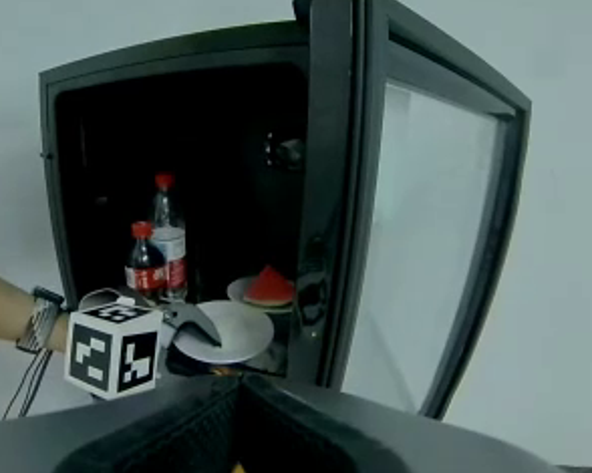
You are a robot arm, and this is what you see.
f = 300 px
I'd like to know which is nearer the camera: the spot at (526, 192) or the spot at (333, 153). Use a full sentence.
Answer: Comparing the spot at (526, 192) and the spot at (333, 153), the smaller distance from the camera belongs to the spot at (333, 153).
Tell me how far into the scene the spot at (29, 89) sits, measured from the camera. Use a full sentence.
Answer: The spot at (29, 89) sits 17.7 inches from the camera.
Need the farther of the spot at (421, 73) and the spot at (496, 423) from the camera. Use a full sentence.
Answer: Ranking the spot at (421, 73) and the spot at (496, 423) by depth, the farther comes out as the spot at (496, 423).
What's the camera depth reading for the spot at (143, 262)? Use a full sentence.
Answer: The z-distance from the camera to the spot at (143, 262) is 15.9 inches.
